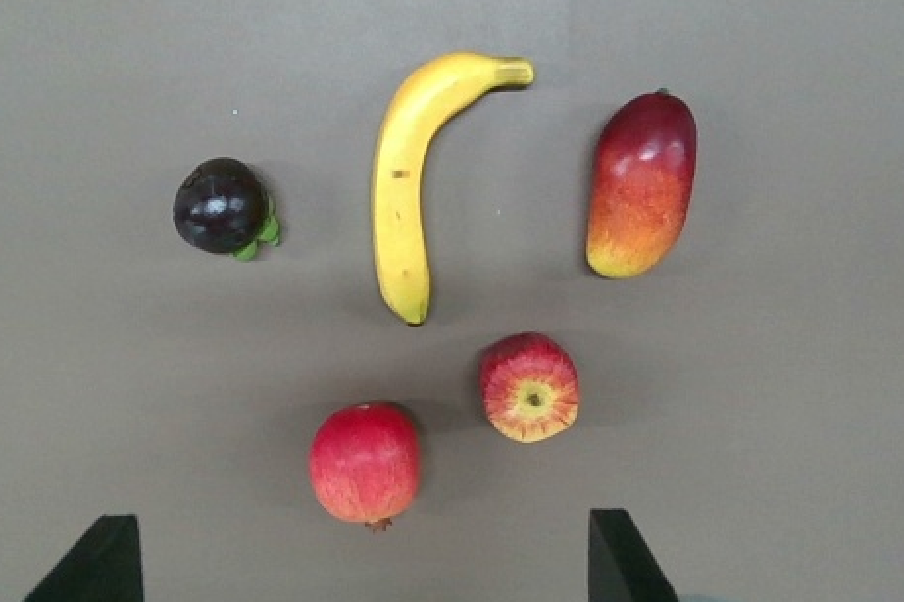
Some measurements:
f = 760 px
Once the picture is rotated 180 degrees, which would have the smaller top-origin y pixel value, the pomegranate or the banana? the pomegranate
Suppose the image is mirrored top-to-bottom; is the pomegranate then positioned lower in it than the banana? no
